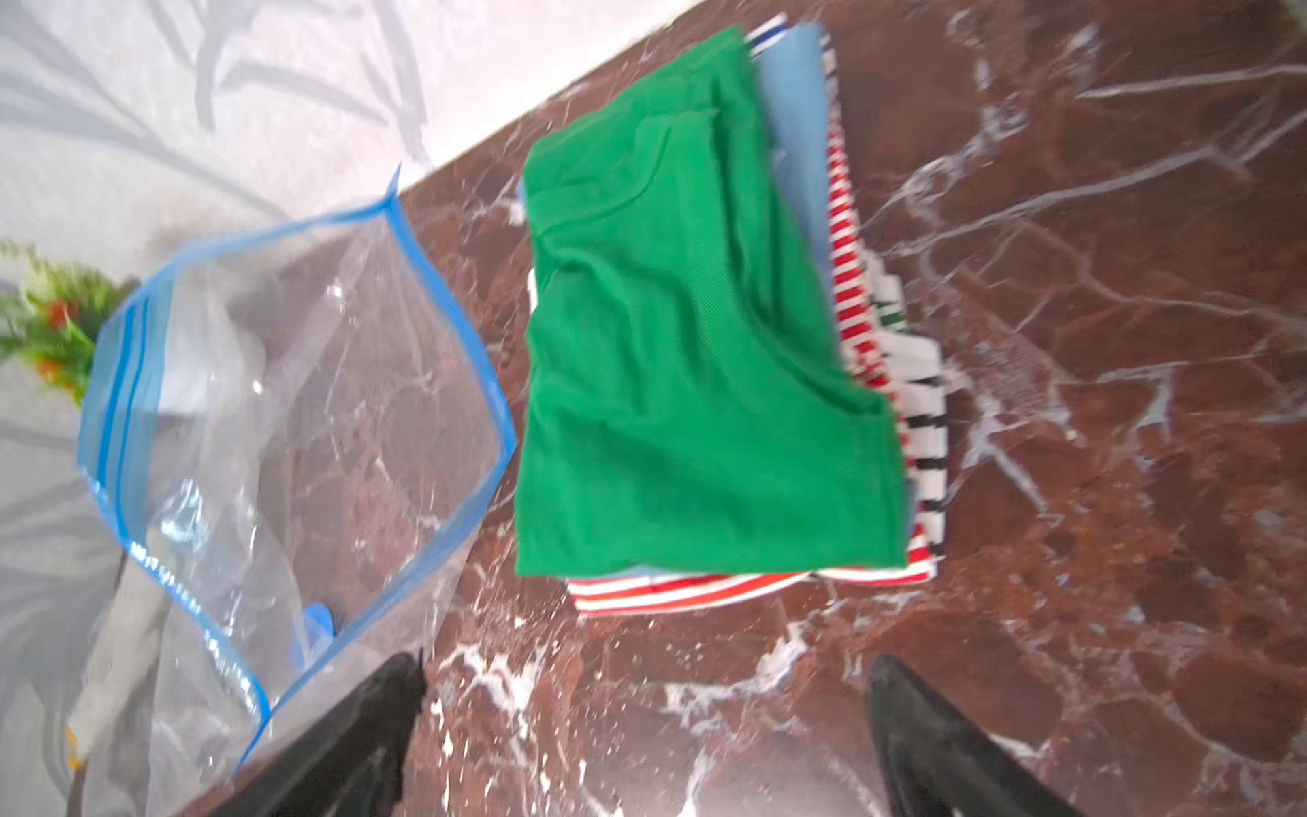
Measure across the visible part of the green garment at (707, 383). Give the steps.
True span ~ 27.4 cm
Opposite edges: (699, 47), (712, 572)
Span in pixels = sqrt((712 - 699)**2 + (572 - 47)**2) = 525 px
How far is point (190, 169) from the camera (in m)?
0.484
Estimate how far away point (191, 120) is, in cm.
44.0
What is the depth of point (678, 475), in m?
0.223
